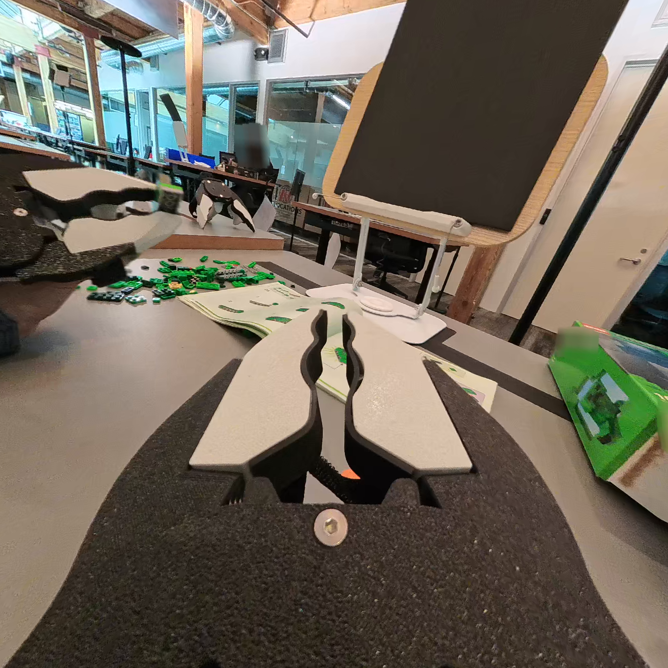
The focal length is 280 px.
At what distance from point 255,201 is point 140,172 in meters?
2.100

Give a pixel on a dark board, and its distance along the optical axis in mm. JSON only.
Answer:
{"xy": [470, 108], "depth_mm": 373}

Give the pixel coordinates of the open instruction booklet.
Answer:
(260, 307)

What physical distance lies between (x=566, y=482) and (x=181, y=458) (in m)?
0.286

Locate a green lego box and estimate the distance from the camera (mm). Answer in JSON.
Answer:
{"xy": [614, 408], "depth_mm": 245}

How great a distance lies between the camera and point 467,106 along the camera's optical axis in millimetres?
376

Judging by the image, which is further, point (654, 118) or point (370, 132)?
point (654, 118)

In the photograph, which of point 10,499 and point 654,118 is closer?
point 10,499

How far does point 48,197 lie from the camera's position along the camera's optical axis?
20.6 centimetres

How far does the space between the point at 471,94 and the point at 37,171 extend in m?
0.478

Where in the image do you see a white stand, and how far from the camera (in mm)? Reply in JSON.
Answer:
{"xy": [397, 318], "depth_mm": 480}

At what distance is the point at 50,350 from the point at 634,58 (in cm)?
415.0

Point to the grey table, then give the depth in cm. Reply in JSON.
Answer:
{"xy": [108, 397], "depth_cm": 20.5}

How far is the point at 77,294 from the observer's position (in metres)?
0.330

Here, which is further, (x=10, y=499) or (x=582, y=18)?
(x=582, y=18)

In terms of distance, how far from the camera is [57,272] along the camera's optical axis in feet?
0.647

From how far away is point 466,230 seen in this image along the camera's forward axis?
0.364m

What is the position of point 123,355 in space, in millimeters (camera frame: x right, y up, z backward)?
(-189, -19, -251)

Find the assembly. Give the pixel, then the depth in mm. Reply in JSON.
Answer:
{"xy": [169, 198], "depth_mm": 242}

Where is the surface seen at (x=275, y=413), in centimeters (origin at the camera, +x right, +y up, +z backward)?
(-1.6, -2.1, -7.5)

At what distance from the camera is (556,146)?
32.3cm

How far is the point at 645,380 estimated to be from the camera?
0.241 m

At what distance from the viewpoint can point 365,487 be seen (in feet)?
0.583
